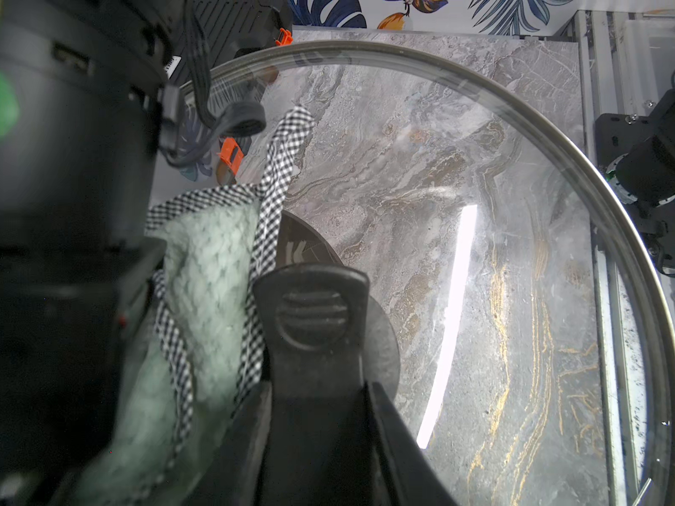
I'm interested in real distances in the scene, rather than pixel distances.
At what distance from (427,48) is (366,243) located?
355 millimetres

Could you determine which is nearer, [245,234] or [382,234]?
[245,234]

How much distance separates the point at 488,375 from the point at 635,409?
0.14m

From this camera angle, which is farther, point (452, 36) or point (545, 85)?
point (452, 36)

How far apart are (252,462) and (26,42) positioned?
9.6cm

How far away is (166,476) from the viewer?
0.08 metres

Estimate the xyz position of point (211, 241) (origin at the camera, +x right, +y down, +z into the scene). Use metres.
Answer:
(-0.041, -0.004, 0.090)

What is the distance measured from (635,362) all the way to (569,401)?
8.3cm

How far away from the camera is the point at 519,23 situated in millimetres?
493

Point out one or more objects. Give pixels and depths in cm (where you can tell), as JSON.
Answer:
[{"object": "glass", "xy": [470, 263]}, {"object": "pale green cloth", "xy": [207, 271], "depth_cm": 8.7}]

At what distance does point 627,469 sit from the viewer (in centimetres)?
30.0

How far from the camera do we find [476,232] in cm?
38.2

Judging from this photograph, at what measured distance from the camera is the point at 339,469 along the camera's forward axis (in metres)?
0.08

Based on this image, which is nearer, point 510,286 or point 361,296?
point 361,296

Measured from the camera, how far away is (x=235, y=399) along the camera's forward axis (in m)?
0.09

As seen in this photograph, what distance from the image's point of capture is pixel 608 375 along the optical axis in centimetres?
32.4

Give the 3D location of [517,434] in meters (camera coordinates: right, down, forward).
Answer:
(0.186, 0.176, 0.313)

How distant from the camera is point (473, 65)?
46.7 cm
